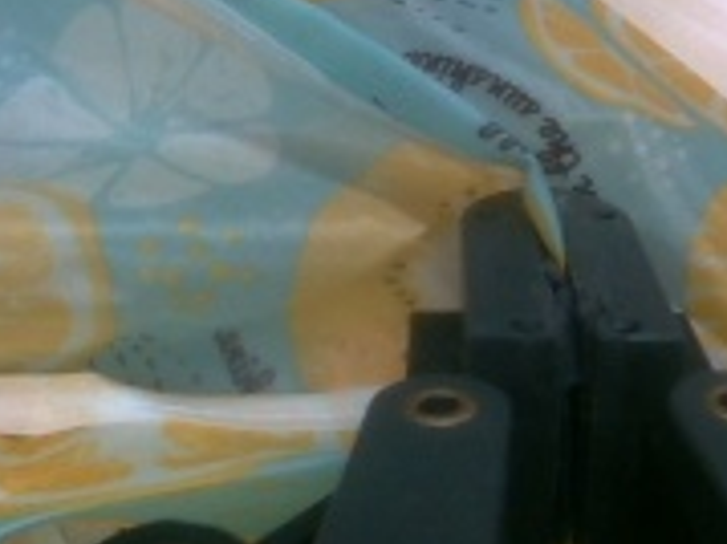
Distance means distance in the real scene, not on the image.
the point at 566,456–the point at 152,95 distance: 7 centimetres.
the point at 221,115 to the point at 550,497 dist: 6 centimetres.
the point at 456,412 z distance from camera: 7 centimetres.
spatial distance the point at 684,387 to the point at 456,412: 2 centimetres.
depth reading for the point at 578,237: 9 centimetres.
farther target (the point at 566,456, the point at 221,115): The point at 221,115.
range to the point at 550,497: 7 centimetres.
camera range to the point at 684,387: 7 centimetres.
